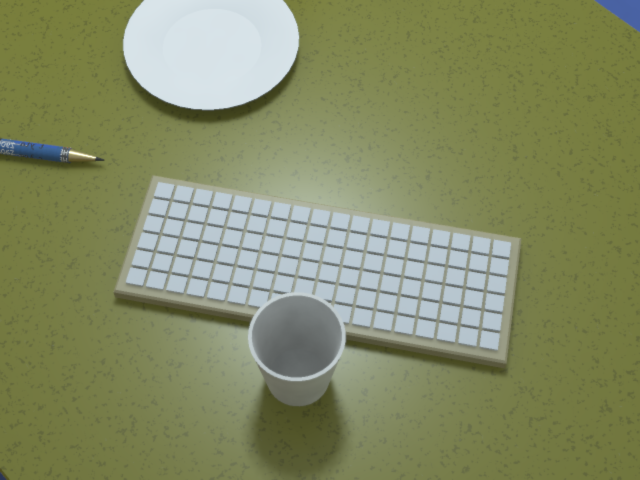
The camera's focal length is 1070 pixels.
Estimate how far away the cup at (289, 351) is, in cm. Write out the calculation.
Physical size ≈ 9.3 cm
Endpoints: (272, 393), (314, 295)
Size in the image = √((314 − 272)² + (393 − 295)²) = 107 px
Depth = focal length × physical size ÷ size in the image = 1070 × 9.3 ÷ 107 = 93.0 cm
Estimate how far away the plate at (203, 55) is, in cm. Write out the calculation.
Physical size ≈ 17.7 cm
Endpoints: (124, 55), (295, 55)
Size in the image = 295 − 124 = 171 px
Depth = focal length × physical size ÷ size in the image = 1070 × 17.7 ÷ 171 = 110.8 cm
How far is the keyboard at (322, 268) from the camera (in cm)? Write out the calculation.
Physical size ≈ 35.8 cm
Endpoints: (132, 234), (513, 303)
Size in the image = √((513 − 132)² + (303 − 234)²) = 387 px
Depth = focal length × physical size ÷ size in the image = 1070 × 35.8 ÷ 387 = 99.0 cm
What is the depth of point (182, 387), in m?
0.942
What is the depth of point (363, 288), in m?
0.976
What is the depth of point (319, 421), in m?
0.927
